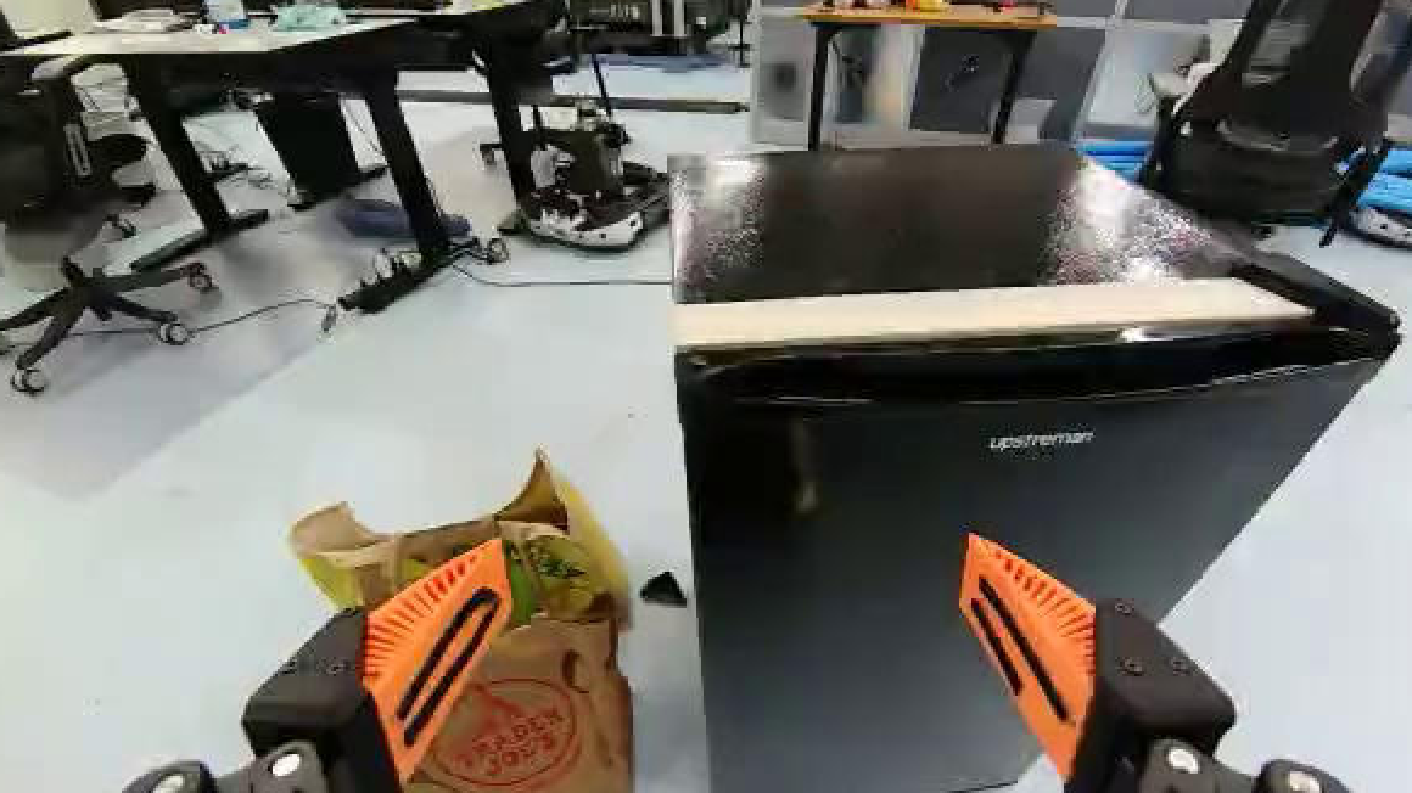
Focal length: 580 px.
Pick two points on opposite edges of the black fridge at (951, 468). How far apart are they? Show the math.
True span ~ 43.3 cm
Opposite edges: (688, 489), (1314, 441)
Apparent span = sqrt((1314 - 688)**2 + (489 - 441)**2) = 628 px
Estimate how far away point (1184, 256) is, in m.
0.419
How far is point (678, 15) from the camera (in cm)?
453.7
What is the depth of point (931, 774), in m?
0.764
